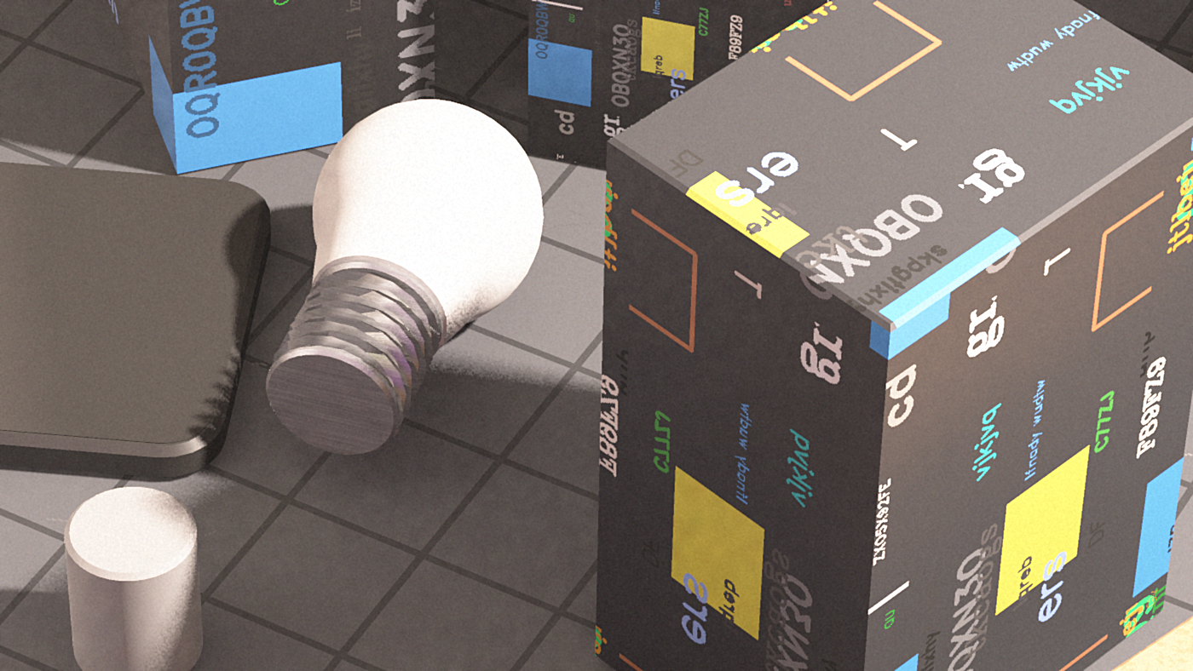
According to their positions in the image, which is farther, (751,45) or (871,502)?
(751,45)

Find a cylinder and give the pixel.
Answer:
[134, 582]

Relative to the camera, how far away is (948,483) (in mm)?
777

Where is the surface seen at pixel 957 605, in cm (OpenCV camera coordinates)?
(5.9, 4.4, 80.2)

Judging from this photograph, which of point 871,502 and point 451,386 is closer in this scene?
point 871,502

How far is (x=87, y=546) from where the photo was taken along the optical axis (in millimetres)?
828

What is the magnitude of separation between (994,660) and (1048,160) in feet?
0.33

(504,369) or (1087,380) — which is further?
(504,369)

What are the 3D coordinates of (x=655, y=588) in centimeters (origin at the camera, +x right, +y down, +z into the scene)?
(1.0, 4.3, 82.5)

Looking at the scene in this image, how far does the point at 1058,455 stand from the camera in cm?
80.0

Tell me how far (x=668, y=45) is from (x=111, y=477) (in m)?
0.13

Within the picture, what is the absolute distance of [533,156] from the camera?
0.95m

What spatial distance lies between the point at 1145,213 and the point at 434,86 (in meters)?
0.21

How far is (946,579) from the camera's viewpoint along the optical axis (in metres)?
0.79

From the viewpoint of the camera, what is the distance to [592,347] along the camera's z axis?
909mm

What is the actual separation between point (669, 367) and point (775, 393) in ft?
0.08

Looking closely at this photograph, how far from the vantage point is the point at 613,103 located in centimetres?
93.3

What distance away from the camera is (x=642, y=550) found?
822 millimetres
